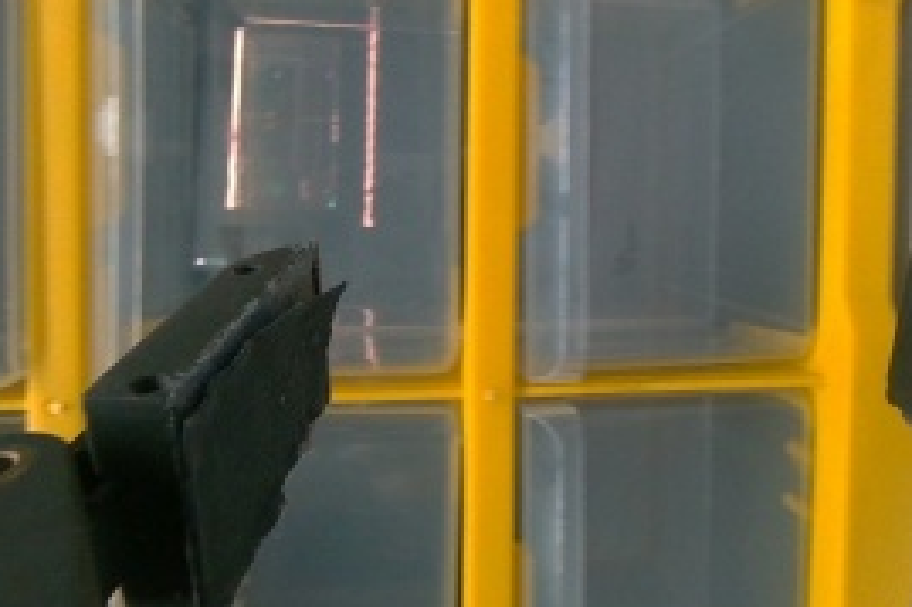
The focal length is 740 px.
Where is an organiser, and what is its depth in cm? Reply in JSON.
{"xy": [279, 1], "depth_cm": 17.2}
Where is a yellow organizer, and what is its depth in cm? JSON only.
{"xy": [500, 59], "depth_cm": 17.3}
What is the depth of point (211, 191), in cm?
17.0
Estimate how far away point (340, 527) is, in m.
0.178
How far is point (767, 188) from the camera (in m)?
0.199
